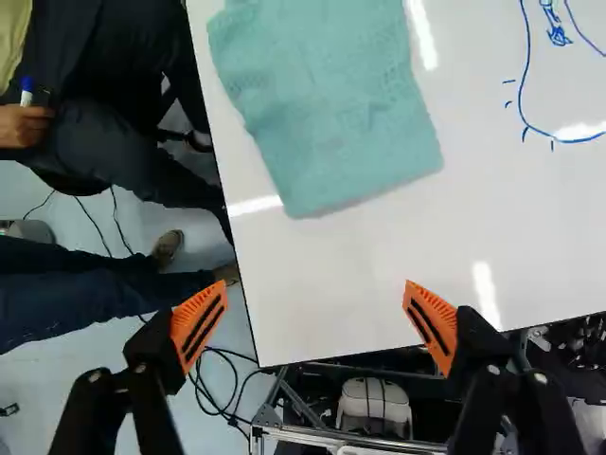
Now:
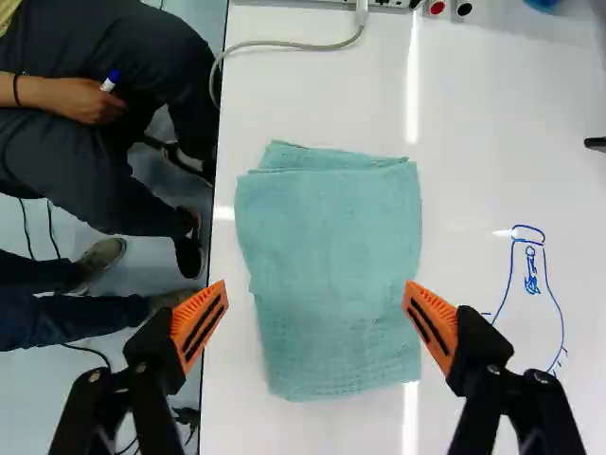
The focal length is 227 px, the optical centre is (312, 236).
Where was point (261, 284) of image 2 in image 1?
[253, 114]
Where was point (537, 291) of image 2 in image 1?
[567, 41]
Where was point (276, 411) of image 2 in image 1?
[300, 232]
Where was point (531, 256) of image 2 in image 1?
[548, 6]
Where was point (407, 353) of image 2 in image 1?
[420, 138]
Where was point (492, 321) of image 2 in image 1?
[521, 87]
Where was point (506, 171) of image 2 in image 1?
out of view
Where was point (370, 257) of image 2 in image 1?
[354, 53]
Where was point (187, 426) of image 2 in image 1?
[273, 376]
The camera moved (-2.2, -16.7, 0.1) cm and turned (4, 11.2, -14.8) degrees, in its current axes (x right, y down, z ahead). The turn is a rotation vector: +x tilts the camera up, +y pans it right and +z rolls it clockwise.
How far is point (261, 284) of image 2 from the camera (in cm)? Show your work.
In image 1: (253, 114)
Lens distortion: small
With the camera's turn undone = (253, 114) rotated by (-4, -11.2, 14.8) degrees = (239, 111)
Parallax in y = 111 - 284 = -173 px
Pixels from centre = 111 - 236 = -125 px
Depth = (focal length * move down - pixels from centre * move ahead) / parallax = (227 * (-16.7) - (-125) * 0.1) / (-173) = (-3790.9 - (-12.5)) / (-173) = -3778.4 / (-173) = 21.8 cm
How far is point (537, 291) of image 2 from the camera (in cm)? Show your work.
In image 1: (567, 41)
Lens distortion: too large to triangulate
Depth ~ 24.9 cm
